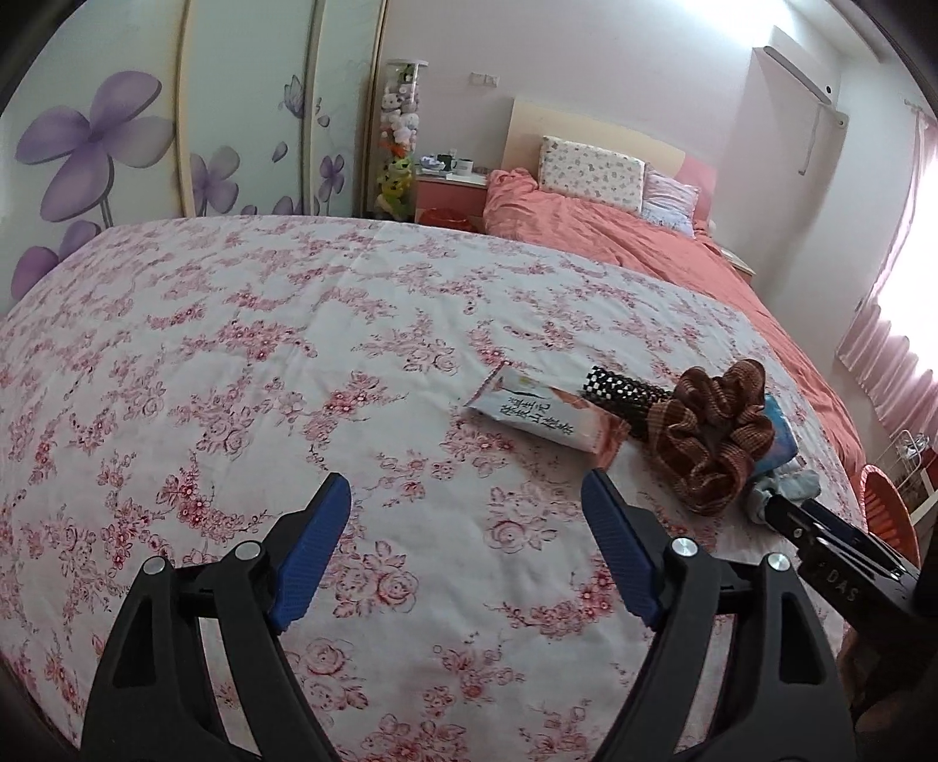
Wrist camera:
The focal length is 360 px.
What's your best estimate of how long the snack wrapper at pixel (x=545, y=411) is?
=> I'd say 0.092 m.
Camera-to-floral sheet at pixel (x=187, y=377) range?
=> Roughly 0.192 m.
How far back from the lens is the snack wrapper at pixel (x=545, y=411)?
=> It's 0.199 m away.
